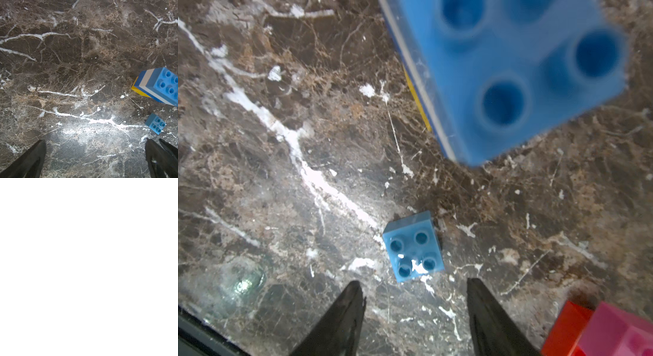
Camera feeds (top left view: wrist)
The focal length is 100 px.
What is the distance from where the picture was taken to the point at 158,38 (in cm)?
22.9

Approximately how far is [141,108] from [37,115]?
9.50 inches

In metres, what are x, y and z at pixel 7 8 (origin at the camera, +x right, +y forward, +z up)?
(-0.159, 0.206, 0.147)

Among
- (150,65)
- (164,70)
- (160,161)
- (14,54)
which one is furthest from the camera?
(150,65)

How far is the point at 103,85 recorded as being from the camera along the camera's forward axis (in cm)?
22.8

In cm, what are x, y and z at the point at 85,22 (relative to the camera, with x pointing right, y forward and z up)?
(-0.7, 21.6, 13.5)

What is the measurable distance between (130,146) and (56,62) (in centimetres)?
25.5

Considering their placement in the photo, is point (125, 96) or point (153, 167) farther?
point (125, 96)

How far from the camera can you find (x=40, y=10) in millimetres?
210

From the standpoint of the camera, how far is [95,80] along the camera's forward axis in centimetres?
22.6

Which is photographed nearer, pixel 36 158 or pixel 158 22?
pixel 36 158

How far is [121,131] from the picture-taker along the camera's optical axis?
0.238 meters

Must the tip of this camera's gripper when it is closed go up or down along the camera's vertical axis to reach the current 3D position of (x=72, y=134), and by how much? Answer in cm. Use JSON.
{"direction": "down", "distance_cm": 4.7}

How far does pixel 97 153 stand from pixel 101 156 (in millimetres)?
14

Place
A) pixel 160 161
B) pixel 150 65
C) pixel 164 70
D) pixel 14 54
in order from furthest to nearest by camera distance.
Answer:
pixel 150 65, pixel 14 54, pixel 164 70, pixel 160 161

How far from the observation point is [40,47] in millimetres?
214

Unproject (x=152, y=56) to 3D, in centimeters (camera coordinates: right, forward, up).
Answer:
(15.4, 23.1, 7.3)

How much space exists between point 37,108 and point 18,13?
18.2 centimetres

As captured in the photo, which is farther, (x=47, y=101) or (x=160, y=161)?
(x=47, y=101)

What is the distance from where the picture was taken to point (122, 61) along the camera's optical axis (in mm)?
227

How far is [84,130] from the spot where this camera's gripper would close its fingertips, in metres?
0.143

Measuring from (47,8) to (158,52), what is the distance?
0.263 metres

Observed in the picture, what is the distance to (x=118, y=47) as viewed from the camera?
0.736ft

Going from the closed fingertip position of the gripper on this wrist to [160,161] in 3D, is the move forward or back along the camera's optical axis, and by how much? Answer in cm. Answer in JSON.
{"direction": "back", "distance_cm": 2.4}

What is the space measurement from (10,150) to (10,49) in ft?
0.655

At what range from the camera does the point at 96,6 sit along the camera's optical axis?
0.216 m

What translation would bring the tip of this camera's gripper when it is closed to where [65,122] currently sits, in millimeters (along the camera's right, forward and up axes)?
(-57, 133, -20)
